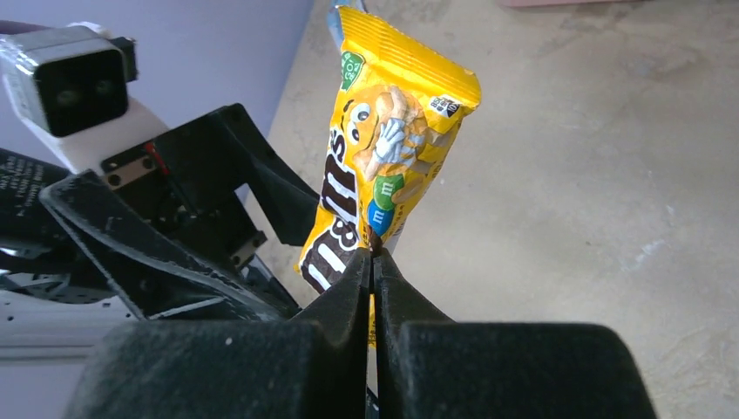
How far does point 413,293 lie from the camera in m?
0.096

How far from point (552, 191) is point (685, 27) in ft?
0.444

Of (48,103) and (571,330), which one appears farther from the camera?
(48,103)

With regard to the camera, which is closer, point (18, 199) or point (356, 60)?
point (356, 60)

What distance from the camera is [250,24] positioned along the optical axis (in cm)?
69.8

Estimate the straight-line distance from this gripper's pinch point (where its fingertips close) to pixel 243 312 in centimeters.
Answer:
7.4

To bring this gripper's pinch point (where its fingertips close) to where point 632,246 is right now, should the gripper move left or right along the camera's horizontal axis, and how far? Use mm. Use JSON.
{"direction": "right", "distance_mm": 171}

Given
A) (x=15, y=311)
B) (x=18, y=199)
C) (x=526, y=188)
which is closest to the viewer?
(x=18, y=199)

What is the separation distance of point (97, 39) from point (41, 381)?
0.649 meters

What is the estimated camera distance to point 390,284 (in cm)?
10.3

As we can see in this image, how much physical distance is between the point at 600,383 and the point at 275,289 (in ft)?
1.959

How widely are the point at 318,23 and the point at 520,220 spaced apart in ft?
1.846

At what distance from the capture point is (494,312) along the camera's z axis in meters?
0.312

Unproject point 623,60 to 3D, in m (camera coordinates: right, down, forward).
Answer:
(0.182, -0.114, 0.276)

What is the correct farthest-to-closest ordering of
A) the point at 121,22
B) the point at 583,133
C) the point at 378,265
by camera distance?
the point at 121,22 → the point at 583,133 → the point at 378,265

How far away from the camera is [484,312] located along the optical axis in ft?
1.046

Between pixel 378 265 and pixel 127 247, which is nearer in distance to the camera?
pixel 378 265

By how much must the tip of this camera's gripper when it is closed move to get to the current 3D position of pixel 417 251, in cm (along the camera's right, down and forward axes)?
(4.4, 2.2, 23.9)

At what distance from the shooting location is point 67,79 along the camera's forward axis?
0.567 ft

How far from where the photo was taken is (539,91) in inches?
12.69

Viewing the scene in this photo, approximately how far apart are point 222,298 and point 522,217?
237 mm

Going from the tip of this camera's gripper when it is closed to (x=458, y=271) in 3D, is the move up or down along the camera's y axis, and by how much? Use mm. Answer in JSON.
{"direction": "down", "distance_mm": 36}

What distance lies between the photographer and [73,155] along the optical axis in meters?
0.186

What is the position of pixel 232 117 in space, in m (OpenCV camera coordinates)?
(-0.090, -0.061, 0.234)

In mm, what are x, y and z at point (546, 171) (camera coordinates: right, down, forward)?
(137, -36, 303)

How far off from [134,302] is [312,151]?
44.1 cm

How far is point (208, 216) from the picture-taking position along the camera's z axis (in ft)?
0.743
